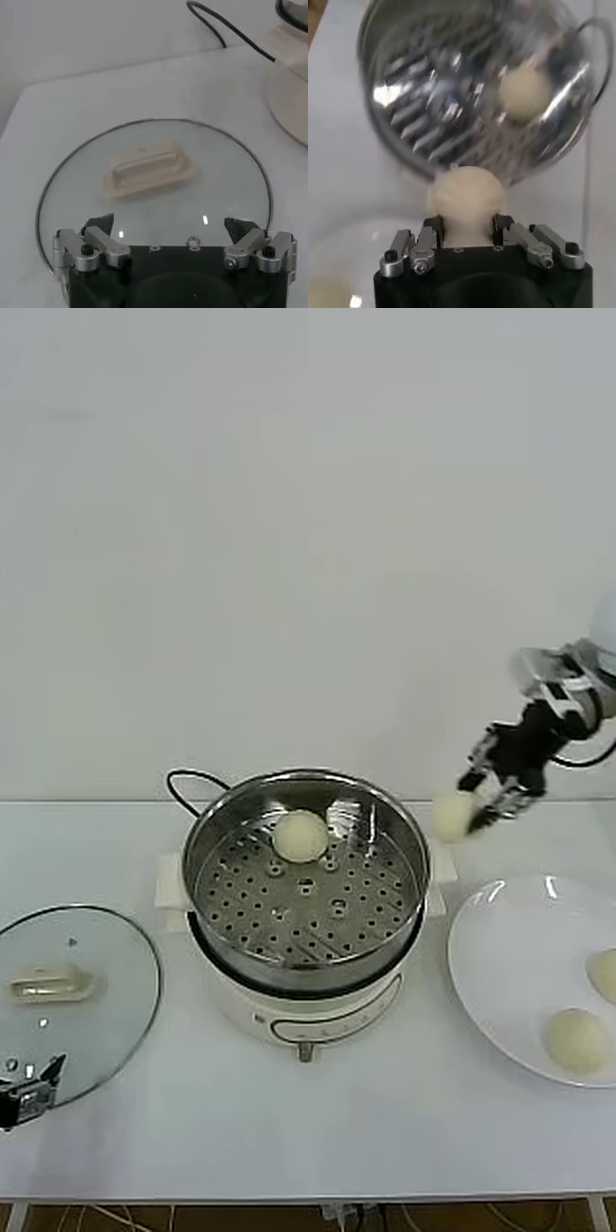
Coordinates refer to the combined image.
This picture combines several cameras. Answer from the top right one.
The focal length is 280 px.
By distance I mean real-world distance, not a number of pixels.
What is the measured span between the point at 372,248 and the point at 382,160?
152 millimetres

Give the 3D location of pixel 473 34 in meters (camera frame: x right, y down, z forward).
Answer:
(0.017, -0.184, 0.430)

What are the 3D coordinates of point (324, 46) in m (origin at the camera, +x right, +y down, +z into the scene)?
(-0.263, -0.205, 0.518)

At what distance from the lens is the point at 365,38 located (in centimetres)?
31.4

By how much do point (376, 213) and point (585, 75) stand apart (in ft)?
1.274

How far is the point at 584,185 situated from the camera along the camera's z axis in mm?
588

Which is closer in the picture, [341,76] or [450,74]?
[450,74]

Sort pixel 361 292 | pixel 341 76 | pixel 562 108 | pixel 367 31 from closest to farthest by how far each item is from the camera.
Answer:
pixel 367 31 → pixel 562 108 → pixel 361 292 → pixel 341 76

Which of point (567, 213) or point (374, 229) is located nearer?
point (374, 229)

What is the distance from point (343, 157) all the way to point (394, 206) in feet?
0.411

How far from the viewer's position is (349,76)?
0.518 meters

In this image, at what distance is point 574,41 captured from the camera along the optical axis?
1.260 feet

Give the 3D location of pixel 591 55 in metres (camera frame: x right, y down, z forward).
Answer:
(0.307, -0.234, 0.667)

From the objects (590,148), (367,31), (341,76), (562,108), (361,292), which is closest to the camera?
(367,31)

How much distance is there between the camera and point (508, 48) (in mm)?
438

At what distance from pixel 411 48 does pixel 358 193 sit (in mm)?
255

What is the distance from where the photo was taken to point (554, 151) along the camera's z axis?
1.145 feet

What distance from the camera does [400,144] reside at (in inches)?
14.00

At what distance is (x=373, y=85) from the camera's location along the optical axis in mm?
349

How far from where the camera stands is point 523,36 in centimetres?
44.8

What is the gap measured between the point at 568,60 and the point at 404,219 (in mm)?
357

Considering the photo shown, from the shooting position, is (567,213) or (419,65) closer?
(419,65)

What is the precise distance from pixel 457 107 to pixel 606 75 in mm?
465
